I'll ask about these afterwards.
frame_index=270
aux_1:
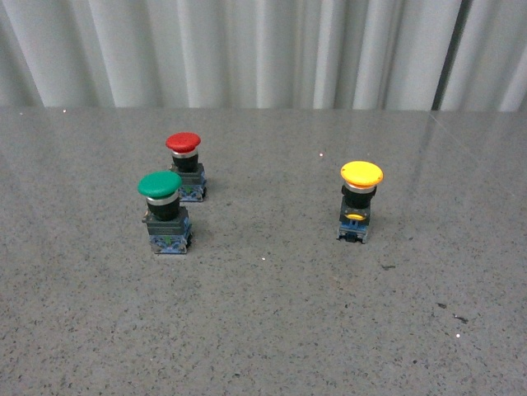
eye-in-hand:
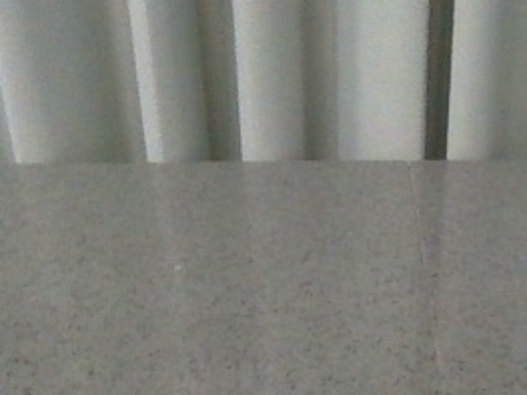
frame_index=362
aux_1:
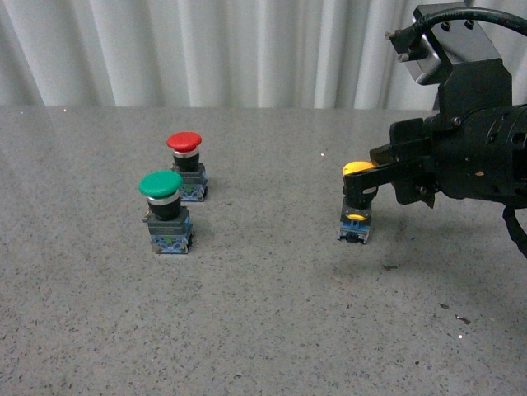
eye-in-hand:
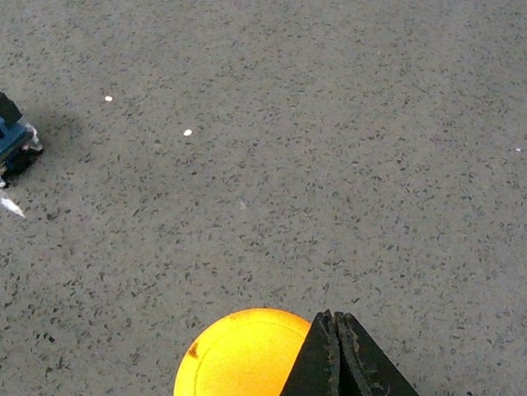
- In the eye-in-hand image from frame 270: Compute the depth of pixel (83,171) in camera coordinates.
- Roughly 697 millimetres.
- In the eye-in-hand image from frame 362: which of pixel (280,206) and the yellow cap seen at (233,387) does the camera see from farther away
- The farther one is pixel (280,206).
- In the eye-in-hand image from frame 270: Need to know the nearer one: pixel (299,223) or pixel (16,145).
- Closer: pixel (299,223)
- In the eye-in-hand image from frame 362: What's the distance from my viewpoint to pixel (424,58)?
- It's roughly 290 millimetres from the lens.
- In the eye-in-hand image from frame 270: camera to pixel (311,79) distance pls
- 704 millimetres.
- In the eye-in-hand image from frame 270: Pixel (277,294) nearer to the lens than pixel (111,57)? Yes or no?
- Yes.
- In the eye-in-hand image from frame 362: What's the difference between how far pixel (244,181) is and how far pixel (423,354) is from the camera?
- My estimate is 56 millimetres.
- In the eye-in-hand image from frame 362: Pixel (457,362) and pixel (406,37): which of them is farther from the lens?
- It's pixel (406,37).
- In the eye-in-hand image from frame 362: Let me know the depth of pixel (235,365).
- About 101 millimetres.
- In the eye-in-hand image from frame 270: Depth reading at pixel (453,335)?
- It's roughly 419 millimetres from the lens.
